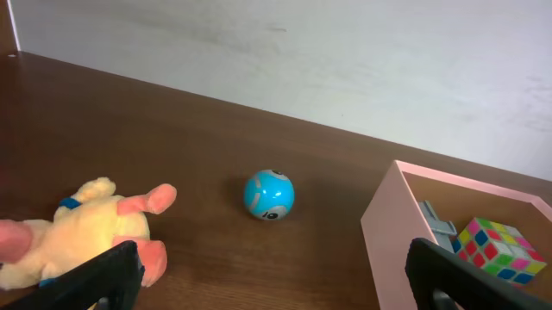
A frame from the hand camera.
If this picture were projected onto a translucent screen, which side would the plush be on for someone watching from behind it: right or left?
Right.
In the picture, if the plush slid a little to the right, would the sideways gap between the plush and the blue ball widen?
No.
If the gripper always grabs whichever remaining object is closest to the camera, would it grab the plush later than the blue ball?
No.
With the photo rotated by two full turns, is the coloured puzzle cube at (489, 244) to the right or left of the blue ball?
Right.
For a time-of-flight sensor at the lens, would the plush or the blue ball return its echo later? Answer the plush or the blue ball.
The blue ball.
